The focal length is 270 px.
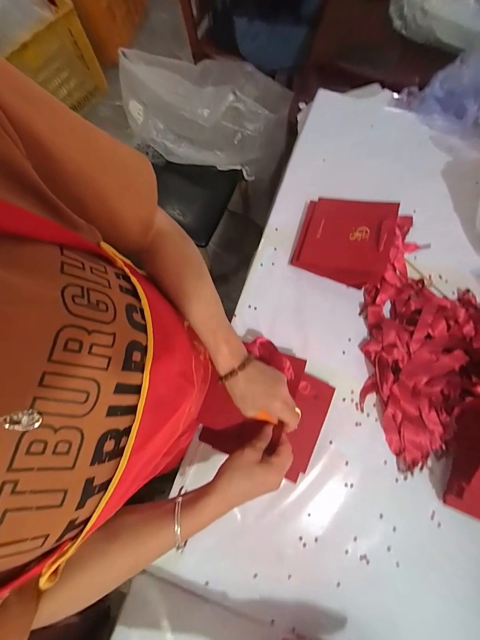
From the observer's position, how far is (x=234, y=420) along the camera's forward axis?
0.39 meters

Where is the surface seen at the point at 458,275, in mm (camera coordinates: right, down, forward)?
(406, -83, 494)

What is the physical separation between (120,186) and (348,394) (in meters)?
0.43

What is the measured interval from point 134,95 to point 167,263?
1.02 metres

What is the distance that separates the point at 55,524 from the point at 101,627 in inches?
25.79

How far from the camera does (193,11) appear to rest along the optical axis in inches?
48.46

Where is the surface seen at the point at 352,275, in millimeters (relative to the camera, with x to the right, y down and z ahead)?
(194, -77, 456)

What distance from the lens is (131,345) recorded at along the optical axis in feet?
0.56

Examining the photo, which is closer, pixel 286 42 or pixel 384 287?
pixel 384 287

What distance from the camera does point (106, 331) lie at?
0.519ft

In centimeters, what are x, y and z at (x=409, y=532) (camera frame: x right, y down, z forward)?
(25.2, 31.6, 39.6)

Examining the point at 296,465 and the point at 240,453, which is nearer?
the point at 240,453

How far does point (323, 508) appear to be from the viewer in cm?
41.3

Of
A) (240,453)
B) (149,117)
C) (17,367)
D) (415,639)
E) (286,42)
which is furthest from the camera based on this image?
(286,42)

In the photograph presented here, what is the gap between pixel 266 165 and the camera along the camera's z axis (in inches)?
41.15

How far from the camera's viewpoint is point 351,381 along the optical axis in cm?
44.9

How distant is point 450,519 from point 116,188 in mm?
617

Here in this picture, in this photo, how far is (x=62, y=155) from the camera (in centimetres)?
17.9

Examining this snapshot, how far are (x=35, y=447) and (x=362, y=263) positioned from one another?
452 mm

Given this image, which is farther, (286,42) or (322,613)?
(286,42)

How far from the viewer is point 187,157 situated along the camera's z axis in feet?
3.43

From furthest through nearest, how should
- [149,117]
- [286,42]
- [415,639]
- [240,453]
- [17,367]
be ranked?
[286,42]
[149,117]
[415,639]
[240,453]
[17,367]

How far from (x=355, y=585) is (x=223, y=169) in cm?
121.0
